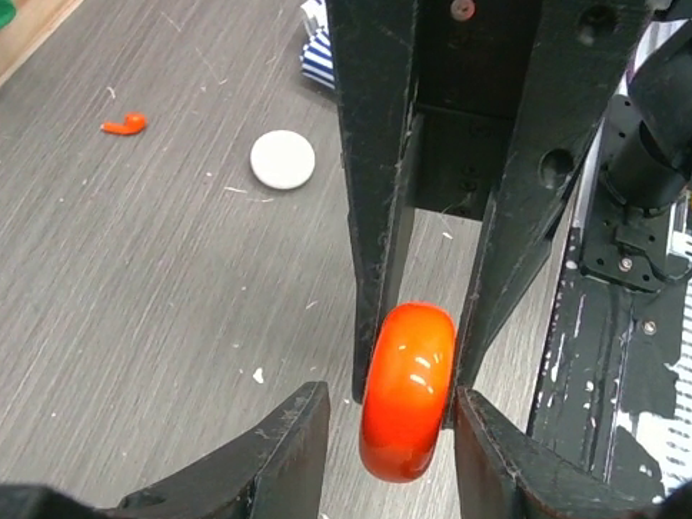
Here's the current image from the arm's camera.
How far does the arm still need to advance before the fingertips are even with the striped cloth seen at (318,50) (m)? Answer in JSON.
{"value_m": 0.384}
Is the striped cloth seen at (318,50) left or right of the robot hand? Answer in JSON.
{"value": "left"}
